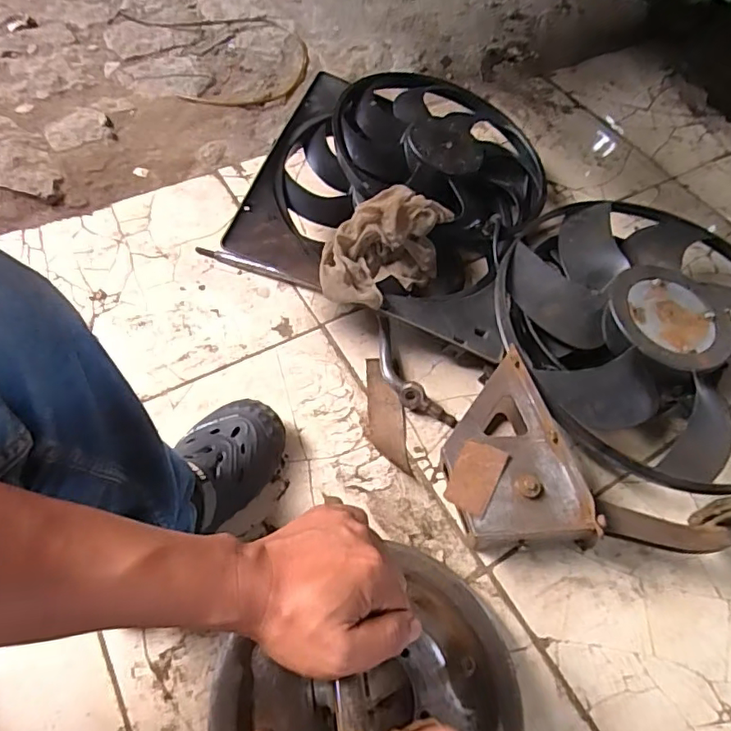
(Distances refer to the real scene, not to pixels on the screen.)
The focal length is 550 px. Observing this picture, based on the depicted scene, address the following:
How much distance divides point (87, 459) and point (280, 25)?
1121 millimetres

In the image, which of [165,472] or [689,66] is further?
[689,66]

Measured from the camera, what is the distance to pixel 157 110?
1039 millimetres

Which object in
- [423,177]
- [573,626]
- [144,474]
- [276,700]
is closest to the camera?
[144,474]

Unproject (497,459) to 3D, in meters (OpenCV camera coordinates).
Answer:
(0.155, 0.109, 0.662)

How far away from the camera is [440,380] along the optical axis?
2.586ft

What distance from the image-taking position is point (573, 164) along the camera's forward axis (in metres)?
1.026

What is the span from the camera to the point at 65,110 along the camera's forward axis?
3.242ft

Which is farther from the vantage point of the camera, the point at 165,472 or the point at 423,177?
the point at 423,177

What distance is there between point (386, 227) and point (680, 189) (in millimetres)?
605

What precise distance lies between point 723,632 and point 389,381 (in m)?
0.470

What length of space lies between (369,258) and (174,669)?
0.558 metres

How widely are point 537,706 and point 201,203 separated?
0.842m

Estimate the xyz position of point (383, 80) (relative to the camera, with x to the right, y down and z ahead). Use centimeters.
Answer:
(3.0, -48.3, 91.3)

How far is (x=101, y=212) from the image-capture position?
88.2cm

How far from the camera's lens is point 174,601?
0.289m

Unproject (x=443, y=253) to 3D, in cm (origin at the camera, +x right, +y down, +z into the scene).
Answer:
(11.9, -17.3, 84.4)

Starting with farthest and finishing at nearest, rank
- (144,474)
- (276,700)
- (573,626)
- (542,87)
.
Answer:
(542,87) > (573,626) > (276,700) > (144,474)

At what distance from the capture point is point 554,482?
2.124 feet

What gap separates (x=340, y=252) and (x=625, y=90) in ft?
2.547

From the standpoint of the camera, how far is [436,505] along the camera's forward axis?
0.700 m

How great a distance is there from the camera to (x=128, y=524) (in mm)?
301
